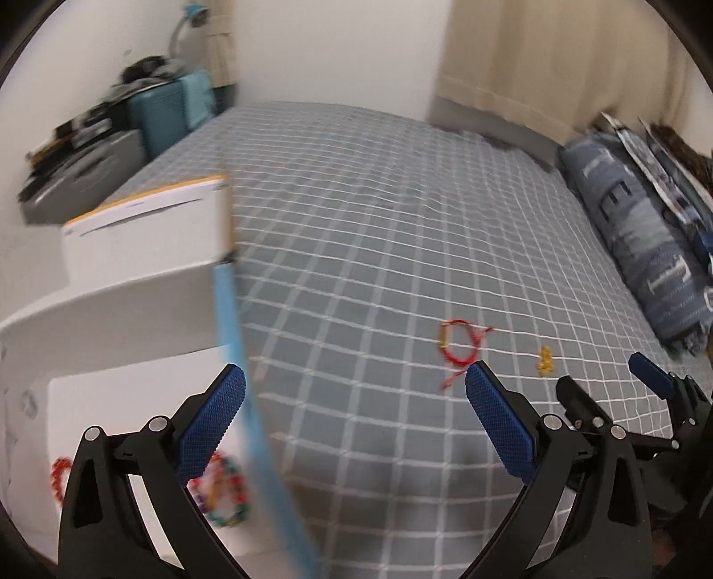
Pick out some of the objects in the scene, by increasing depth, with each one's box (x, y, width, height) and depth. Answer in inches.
1. small gold figurine: [536, 346, 19, 31], 11.8 in
2. red string bracelet: [438, 319, 56, 72], 13.0 in
3. teal storage box: [127, 81, 62, 79], 23.1 in

